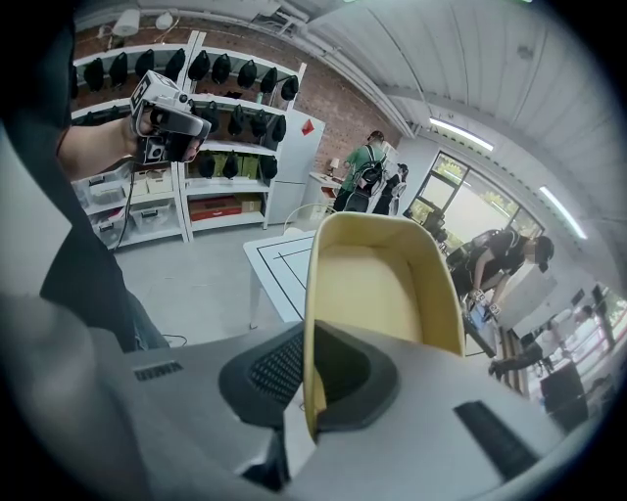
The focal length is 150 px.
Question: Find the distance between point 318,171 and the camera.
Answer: about 2.68 metres

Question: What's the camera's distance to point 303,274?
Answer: about 0.56 metres

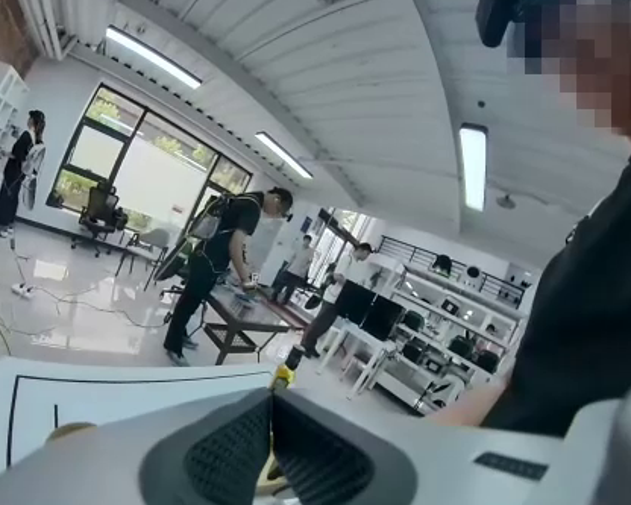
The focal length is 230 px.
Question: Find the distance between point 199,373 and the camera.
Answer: about 0.51 metres

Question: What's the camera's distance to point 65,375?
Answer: about 0.24 metres

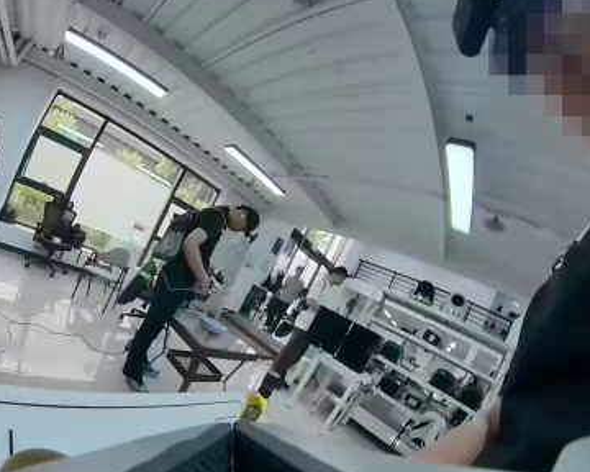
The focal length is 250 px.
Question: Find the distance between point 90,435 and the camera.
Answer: about 0.23 metres

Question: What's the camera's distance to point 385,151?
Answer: about 2.57 metres

